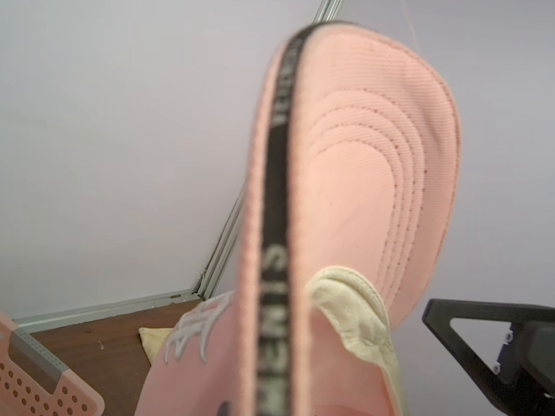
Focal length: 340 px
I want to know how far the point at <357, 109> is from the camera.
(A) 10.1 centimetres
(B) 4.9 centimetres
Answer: (A)
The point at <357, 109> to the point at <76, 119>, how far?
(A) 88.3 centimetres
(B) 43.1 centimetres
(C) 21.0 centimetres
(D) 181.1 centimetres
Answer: (B)
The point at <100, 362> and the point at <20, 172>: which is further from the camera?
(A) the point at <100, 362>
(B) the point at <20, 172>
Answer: (A)
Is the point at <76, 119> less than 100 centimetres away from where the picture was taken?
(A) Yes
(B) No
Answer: (A)
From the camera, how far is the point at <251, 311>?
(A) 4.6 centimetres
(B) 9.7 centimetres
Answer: (A)
